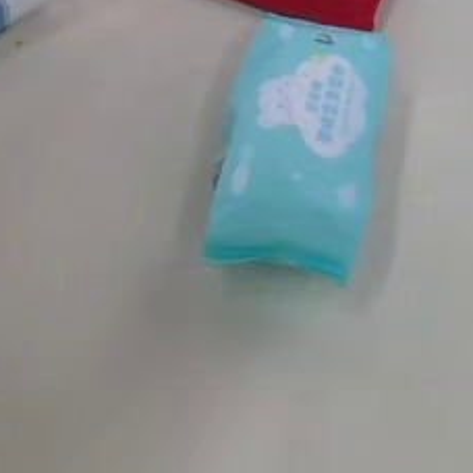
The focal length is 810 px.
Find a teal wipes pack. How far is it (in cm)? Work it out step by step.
Pixel: (291, 204)
Opposite edges: (227, 136), (372, 161)
Span in the image = sqrt((372 - 227)^2 + (161 - 136)^2) = 147 px
Real span ≈ 4.2 cm
Depth = focal length * real span / span in the image = 810 * 4.2 / 147 = 23.1 cm
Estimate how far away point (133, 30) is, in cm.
29.3
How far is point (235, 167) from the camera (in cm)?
22.8
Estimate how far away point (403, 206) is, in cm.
24.4
